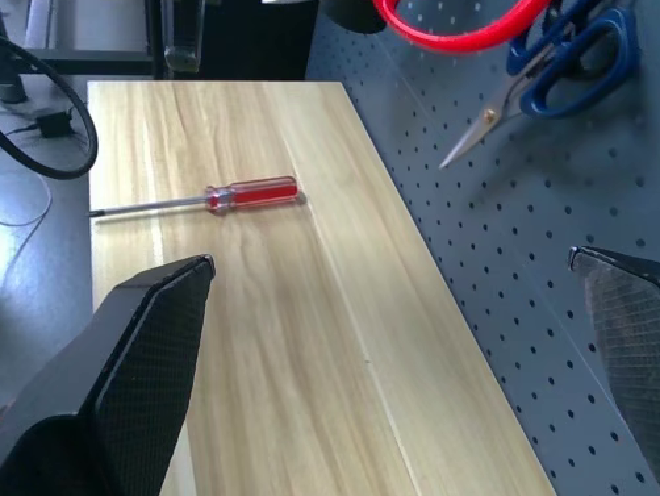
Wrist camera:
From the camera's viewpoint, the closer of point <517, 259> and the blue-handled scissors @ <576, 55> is the blue-handled scissors @ <576, 55>.
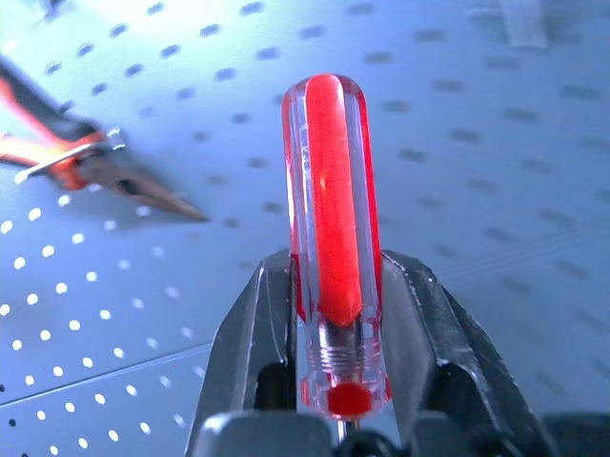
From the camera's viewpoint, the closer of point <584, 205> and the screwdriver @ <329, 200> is the screwdriver @ <329, 200>.
